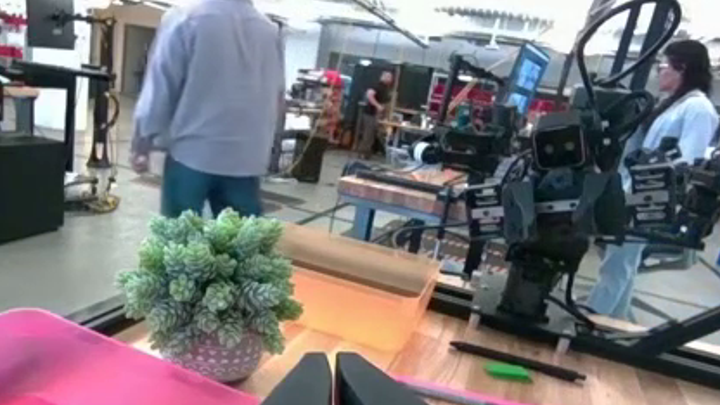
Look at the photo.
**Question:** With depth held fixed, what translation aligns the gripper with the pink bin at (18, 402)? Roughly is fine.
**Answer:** 21cm to the left, then 17cm down

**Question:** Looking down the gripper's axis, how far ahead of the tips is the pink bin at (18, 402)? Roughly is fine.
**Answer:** 26cm

